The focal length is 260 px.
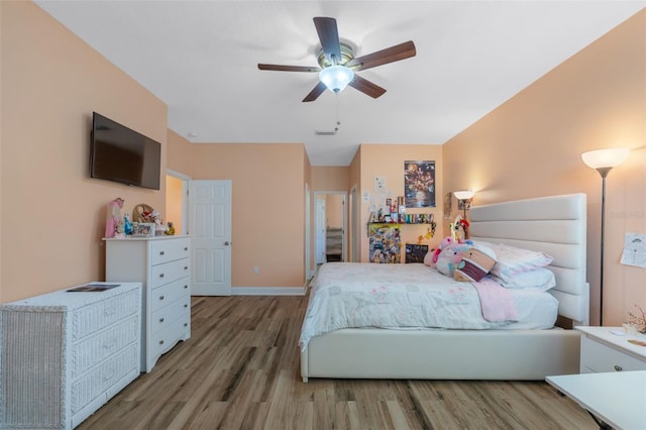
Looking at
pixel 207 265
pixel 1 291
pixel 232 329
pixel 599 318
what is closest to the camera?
pixel 1 291

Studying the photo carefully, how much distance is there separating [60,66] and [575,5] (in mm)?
3547

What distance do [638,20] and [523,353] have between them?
8.10 ft

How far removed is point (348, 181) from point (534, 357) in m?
4.94

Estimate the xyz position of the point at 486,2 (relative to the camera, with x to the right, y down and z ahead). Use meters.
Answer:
(1.04, -1.35, 1.68)

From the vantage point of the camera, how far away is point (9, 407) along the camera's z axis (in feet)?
5.20

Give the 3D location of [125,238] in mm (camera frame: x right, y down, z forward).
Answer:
(-1653, 199, 2209)

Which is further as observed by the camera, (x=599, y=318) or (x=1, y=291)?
(x=599, y=318)

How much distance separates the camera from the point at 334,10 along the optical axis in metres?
1.75

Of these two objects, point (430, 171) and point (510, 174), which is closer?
point (510, 174)

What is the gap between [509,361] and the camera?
2.08m

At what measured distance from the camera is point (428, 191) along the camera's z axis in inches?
183

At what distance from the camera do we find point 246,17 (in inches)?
71.1

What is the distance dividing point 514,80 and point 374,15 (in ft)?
5.64

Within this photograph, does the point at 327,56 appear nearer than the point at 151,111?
Yes

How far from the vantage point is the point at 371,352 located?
6.90 ft

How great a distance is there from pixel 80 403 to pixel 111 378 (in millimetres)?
239

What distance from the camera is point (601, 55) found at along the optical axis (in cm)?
199

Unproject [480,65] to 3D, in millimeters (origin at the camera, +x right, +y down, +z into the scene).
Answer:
(1396, -1325, 2330)

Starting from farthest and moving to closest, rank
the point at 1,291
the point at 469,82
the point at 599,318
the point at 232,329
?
the point at 232,329, the point at 469,82, the point at 599,318, the point at 1,291

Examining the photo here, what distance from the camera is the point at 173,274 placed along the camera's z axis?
2.59m

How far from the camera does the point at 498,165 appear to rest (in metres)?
3.19

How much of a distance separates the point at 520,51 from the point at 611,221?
1487mm
